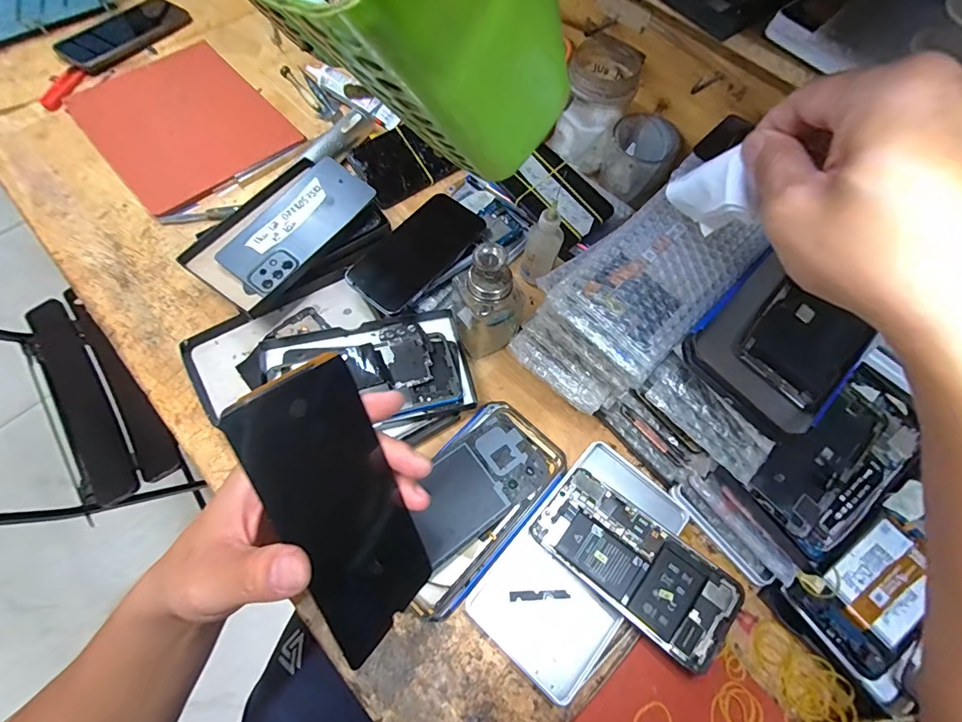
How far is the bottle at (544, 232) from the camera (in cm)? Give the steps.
Opposite edges: (558, 190), (534, 285)
Real size across the line of sight ≈ 9.6 cm
Size in the image = √((558 − 534)² + (285 − 190)²) = 98 px
Focal length ≈ 450 px
Distance = focal length × real size / size in the image = 450 × 9.6 / 98 = 44.1 cm
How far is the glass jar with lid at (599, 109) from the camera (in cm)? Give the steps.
Opposite edges: (621, 40), (562, 158)
Real size across the line of sight ≈ 15.0 cm
Size in the image = √((621 − 562)² + (158 − 40)²) = 132 px
Distance = focal length × real size / size in the image = 450 × 15.0 / 132 = 51.1 cm
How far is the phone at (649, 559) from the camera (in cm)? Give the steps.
Opposite edges: (550, 498), (724, 643)
Real size across the line of sight ≈ 18.4 cm
Size in the image = √((724 − 550)² + (643 − 498)²) = 226 px
Distance = focal length × real size / size in the image = 450 × 18.4 / 226 = 36.6 cm
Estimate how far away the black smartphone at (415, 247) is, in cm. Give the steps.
Opposite edges: (364, 298), (468, 209)
Real size across the line of sight ≈ 14.3 cm
Size in the image = √((468 − 364)² + (298 − 209)²) = 137 px
Distance = focal length × real size / size in the image = 450 × 14.3 / 137 = 47.0 cm
